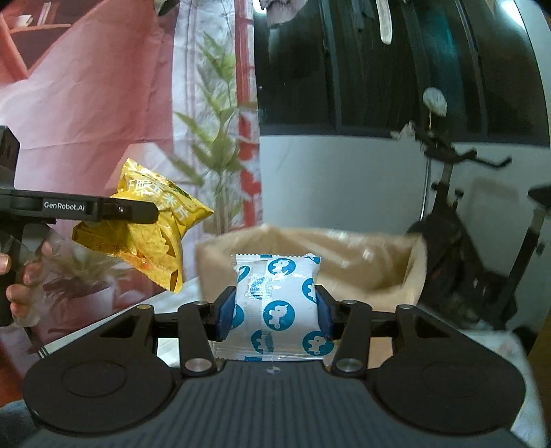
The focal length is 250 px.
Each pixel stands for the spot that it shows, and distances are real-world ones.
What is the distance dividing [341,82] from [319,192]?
0.736 meters

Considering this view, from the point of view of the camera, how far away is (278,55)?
1329 millimetres

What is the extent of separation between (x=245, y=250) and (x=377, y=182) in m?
1.224

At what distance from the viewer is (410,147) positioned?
141.8 cm

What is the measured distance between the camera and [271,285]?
122 millimetres

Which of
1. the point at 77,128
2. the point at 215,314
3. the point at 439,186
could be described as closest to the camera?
the point at 215,314

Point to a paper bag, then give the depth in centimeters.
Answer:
(344,255), 41.6 centimeters

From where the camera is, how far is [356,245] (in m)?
0.407

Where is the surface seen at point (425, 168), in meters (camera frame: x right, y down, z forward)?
(1.009, -0.392, 1.463)

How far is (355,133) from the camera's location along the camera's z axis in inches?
55.83

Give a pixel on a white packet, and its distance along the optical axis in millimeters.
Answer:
(277, 303), 116 millimeters

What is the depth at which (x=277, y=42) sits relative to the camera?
130.7 centimetres

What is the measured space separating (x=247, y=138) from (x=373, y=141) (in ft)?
2.761

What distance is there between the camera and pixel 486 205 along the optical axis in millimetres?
1022

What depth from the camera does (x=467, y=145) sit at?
1.156 m

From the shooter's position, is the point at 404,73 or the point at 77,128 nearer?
the point at 77,128

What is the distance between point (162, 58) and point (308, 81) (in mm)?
1043

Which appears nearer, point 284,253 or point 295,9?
point 284,253

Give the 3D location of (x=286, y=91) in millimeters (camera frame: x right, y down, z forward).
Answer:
(82, -814, 1386)
